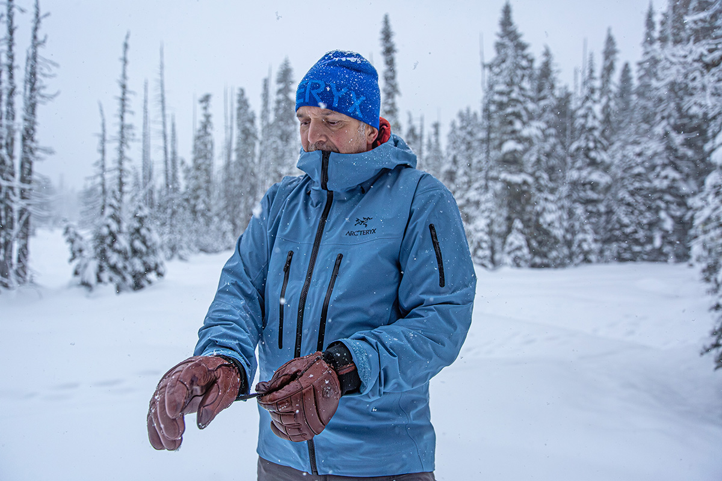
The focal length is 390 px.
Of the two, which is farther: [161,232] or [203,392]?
[161,232]

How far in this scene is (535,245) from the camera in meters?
22.5

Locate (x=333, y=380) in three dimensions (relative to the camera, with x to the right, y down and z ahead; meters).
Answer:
(-0.09, 0.45, 1.25)

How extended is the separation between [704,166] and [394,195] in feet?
87.7

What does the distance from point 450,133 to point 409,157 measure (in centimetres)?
3408

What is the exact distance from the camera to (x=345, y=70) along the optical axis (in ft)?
6.31

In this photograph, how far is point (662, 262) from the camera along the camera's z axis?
78.6 ft

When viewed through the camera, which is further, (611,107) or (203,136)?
(203,136)

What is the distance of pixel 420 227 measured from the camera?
1552mm

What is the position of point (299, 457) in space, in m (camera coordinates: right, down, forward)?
(-0.26, 0.90, 1.64)

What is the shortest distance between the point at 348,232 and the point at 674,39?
58.5ft

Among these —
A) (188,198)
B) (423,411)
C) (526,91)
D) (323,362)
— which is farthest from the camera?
(188,198)

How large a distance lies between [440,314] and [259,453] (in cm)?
113

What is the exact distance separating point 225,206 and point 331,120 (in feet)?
126

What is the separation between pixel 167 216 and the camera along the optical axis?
28.9 metres

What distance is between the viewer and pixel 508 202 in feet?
72.9

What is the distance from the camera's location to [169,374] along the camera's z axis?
4.34 ft

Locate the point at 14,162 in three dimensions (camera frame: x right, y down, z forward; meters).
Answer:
(-8.84, -2.00, 10.07)

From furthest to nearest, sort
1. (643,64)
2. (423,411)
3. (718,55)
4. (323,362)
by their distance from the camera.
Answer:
(643,64)
(718,55)
(423,411)
(323,362)

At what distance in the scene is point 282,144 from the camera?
33688 millimetres

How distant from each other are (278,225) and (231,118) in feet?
129

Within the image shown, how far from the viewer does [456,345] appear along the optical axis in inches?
58.5
